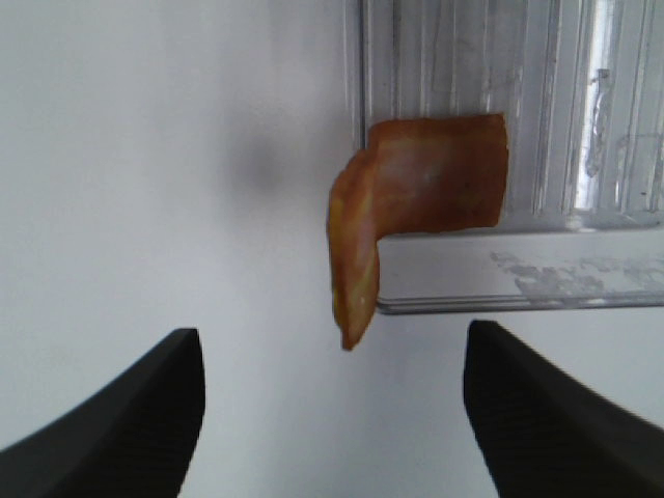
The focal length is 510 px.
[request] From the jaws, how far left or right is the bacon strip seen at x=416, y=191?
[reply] About 3.4 cm right, I think.
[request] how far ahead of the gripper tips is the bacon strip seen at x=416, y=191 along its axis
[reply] About 8.2 cm.
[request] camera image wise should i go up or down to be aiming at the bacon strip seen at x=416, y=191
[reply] Move up in the image.
